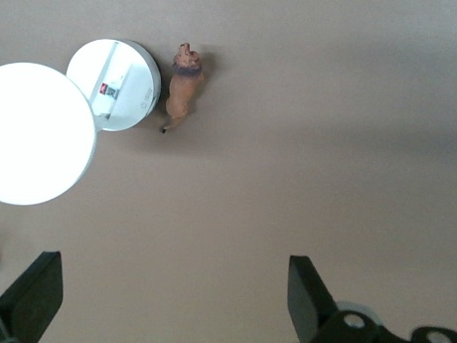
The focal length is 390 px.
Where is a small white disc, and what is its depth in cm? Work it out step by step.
Location: (115, 84)
Endpoints: (94, 40), (140, 119)
Span in the image = √((140 - 94)² + (119 - 40)²) = 91 px
True span ≈ 11.3 cm
Depth = focal length × true span / span in the image = 390 × 11.3 / 91 = 48.4 cm
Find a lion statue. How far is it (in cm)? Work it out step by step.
Location: (185, 85)
Endpoints: (169, 86), (194, 91)
Span in the image = √((194 - 169)² + (91 - 86)²) = 25 px
True span ≈ 3.0 cm
Depth = focal length × true span / span in the image = 390 × 3.0 / 25 = 46.8 cm
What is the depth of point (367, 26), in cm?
45.5
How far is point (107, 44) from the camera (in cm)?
47.4
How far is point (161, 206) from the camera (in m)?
0.559
